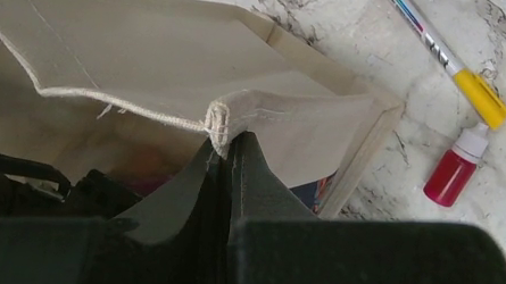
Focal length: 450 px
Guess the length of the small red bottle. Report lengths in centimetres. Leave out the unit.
5.9

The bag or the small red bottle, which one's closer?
bag

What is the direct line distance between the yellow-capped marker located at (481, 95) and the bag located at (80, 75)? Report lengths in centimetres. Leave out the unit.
24.0

